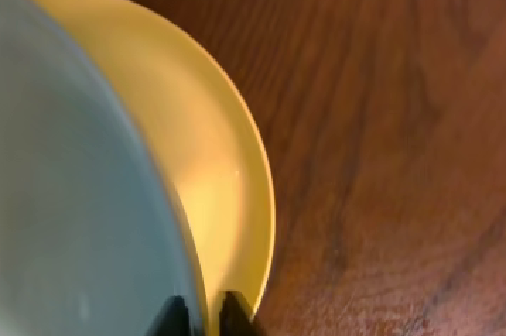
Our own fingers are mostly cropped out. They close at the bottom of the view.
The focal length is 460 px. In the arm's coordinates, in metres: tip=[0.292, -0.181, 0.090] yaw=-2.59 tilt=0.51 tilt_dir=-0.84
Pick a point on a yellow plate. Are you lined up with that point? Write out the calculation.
Yellow plate: at (173, 85)
Spot straight below the gripper: (215, 264)
Gap right in the picture ≈ -0.018 m
Gap up in the picture ≈ 0.073 m
Picture right, in the arm's axes = (cos(yaw), sin(yaw)) = (cos(-2.59), sin(-2.59)) = (-0.852, -0.524)
Picture up, in the arm's axes = (-sin(yaw), cos(yaw)) = (0.524, -0.852)
Move = gap right × picture right + gap up × picture up = -0.018 × (-0.852, -0.524) + 0.073 × (0.524, -0.852) = (0.054, -0.053) m
Target = tip + move = (0.292, -0.181) + (0.054, -0.053) = (0.346, -0.234) m
Distance to move = √(0.054² + (-0.053)²) = 0.076 m
Lined up (within 0.02 m)? 0.076 ≥ 0.02, so no
